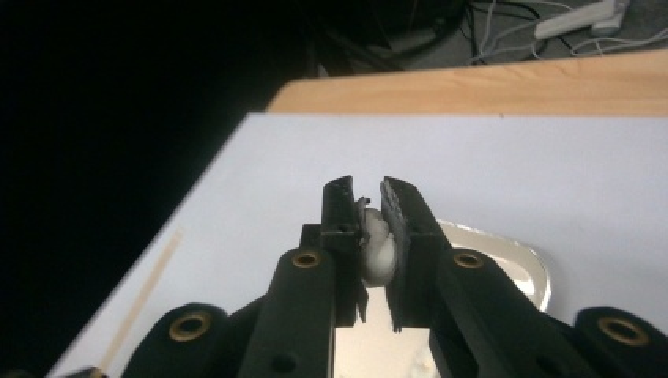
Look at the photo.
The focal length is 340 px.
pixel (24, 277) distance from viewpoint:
659 millimetres
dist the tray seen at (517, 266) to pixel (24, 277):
849 millimetres
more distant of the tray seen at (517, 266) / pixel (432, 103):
pixel (432, 103)
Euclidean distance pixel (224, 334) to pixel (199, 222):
434 millimetres
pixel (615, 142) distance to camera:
249 millimetres
